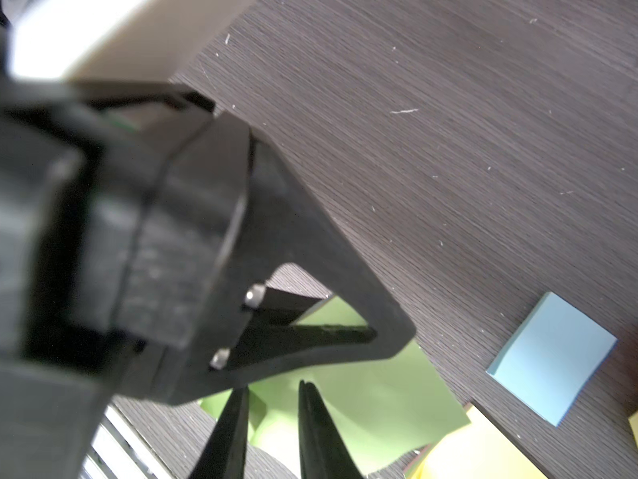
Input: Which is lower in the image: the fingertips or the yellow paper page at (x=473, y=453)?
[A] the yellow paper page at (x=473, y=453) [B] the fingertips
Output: [A]
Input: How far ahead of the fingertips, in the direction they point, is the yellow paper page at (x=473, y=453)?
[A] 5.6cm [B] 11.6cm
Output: [A]
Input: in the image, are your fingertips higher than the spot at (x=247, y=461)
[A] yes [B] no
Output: [A]
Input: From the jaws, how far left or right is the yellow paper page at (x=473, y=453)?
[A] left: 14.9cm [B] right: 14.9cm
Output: [B]
